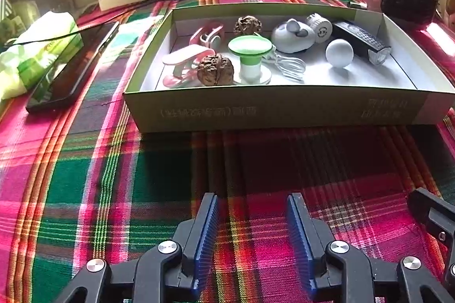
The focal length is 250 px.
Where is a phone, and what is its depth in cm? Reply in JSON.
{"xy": [63, 80], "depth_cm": 20.0}
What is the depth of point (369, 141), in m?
0.154
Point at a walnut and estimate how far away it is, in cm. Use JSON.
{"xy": [216, 70], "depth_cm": 16.7}
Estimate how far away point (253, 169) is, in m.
0.142
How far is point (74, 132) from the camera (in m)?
0.161
